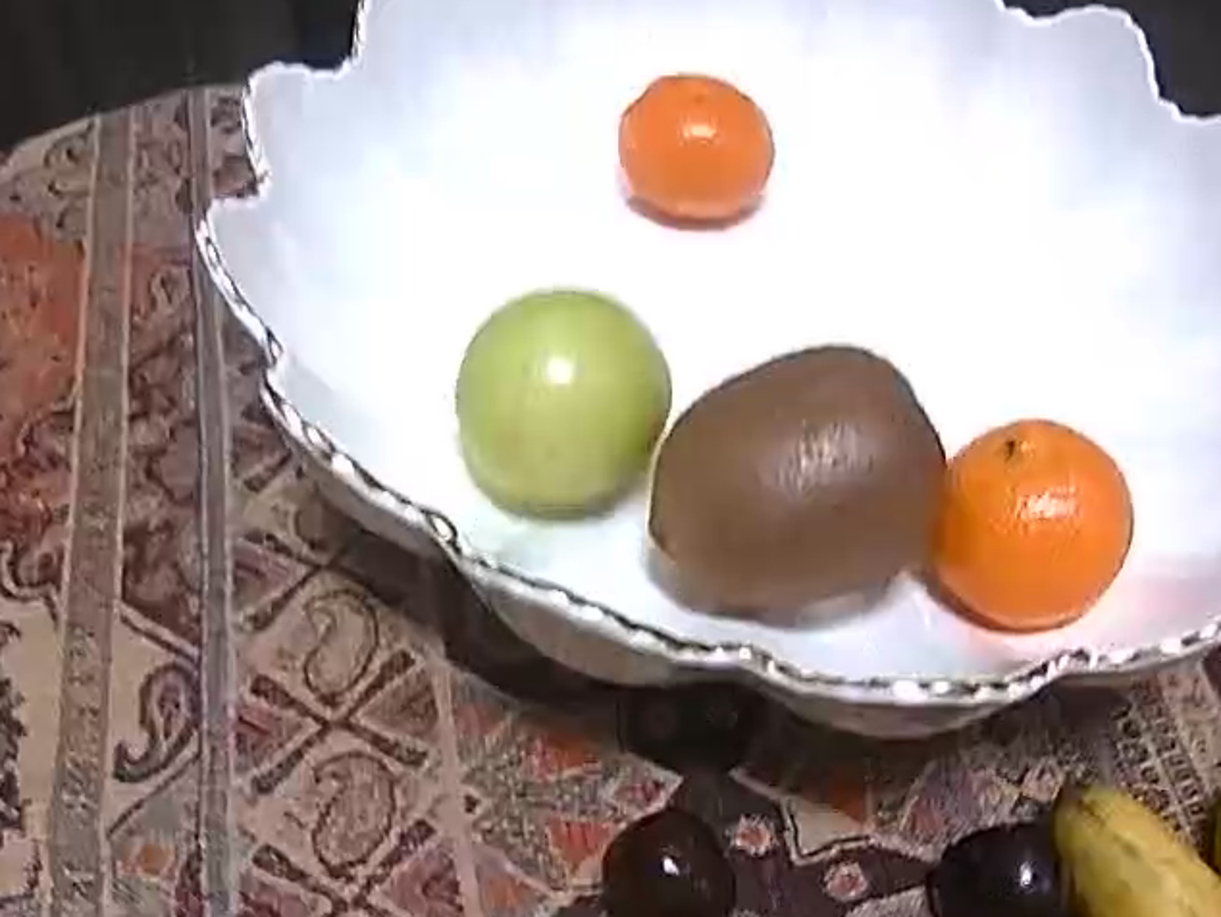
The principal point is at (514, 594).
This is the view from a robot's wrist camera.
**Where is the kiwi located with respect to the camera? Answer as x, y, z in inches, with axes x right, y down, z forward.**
2.2, -0.9, 9.0

